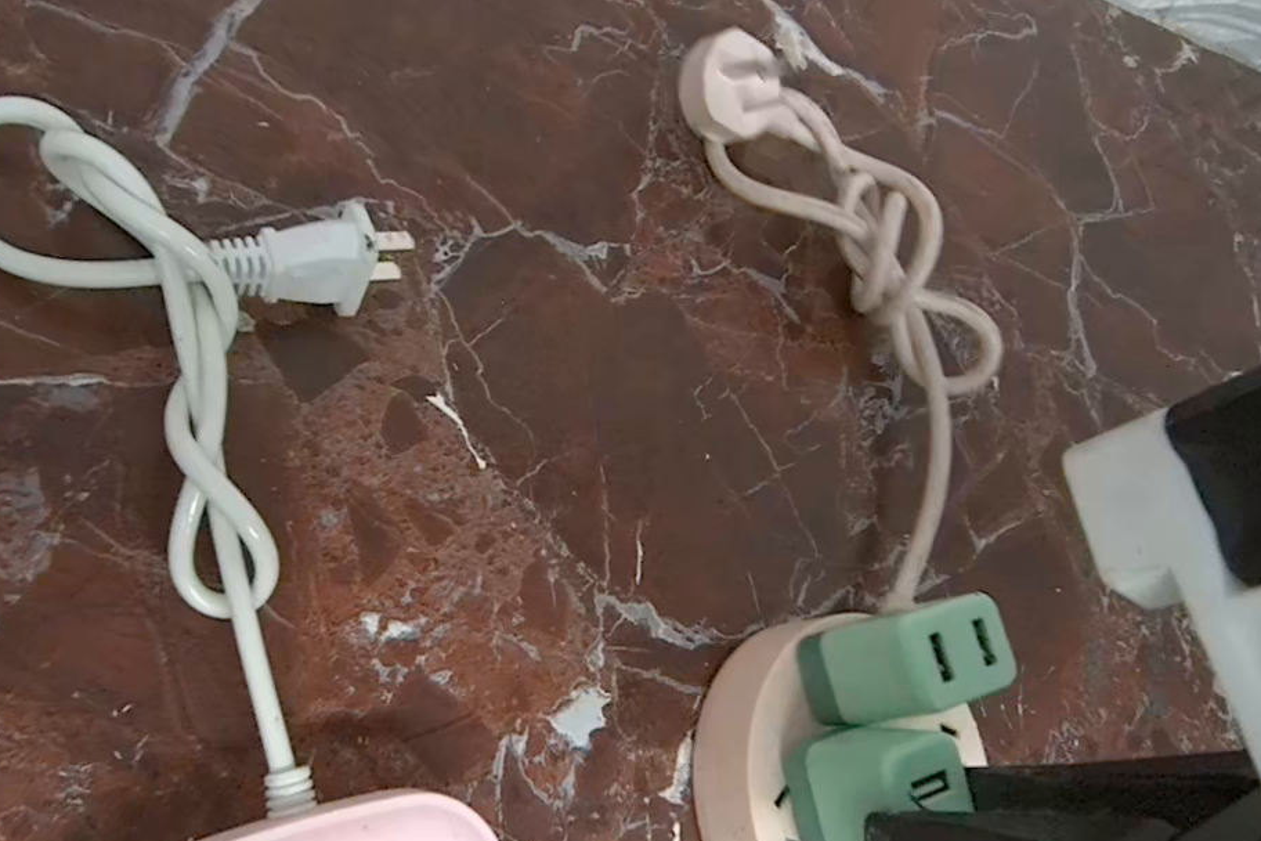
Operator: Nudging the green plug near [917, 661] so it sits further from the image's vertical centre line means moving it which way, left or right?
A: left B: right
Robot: B
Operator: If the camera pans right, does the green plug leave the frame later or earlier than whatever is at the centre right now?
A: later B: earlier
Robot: A
